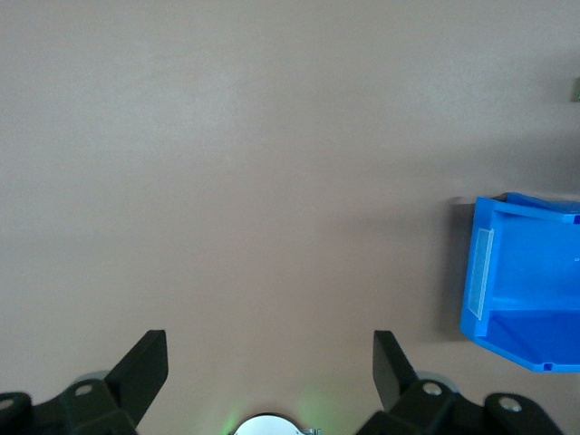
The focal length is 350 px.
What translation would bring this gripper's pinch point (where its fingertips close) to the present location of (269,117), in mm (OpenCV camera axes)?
(-27, -229, 399)

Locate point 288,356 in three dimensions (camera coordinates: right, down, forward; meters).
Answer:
(-0.008, 0.259, 0.671)

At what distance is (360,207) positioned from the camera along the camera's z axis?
59.6 cm

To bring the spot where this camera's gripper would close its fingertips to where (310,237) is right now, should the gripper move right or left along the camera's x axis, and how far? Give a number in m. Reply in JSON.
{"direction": "right", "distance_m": 0.041}

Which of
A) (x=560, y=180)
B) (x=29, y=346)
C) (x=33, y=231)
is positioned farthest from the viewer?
(x=29, y=346)

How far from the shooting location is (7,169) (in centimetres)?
59.3

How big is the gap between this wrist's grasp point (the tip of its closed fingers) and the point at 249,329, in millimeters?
519

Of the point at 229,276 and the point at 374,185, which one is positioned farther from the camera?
the point at 229,276

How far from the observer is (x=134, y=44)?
0.541 meters

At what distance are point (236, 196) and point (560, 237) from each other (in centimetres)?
56.4

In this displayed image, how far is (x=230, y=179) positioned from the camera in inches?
23.23

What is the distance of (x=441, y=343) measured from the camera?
2.154 feet

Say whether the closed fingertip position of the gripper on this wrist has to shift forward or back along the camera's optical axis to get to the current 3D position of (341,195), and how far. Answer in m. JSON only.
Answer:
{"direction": "forward", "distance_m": 0.428}

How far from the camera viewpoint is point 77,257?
63.0 cm

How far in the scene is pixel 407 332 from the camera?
2.141 ft

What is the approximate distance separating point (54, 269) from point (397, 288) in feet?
2.050

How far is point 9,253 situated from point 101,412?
71.0 cm

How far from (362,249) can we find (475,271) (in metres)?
0.188

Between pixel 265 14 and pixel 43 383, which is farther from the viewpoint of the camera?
pixel 43 383

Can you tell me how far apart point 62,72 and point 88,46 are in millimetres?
61

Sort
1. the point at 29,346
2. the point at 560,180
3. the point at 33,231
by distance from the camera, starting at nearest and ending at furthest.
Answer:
the point at 560,180, the point at 33,231, the point at 29,346

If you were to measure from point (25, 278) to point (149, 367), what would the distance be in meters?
0.674

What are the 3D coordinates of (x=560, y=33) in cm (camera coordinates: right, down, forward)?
(40.4, -28.3, 52.7)

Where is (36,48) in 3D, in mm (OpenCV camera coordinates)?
(-401, -271, 546)

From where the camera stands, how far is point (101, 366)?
2.257 ft

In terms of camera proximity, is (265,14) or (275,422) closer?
(265,14)

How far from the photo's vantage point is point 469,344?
25.86 inches
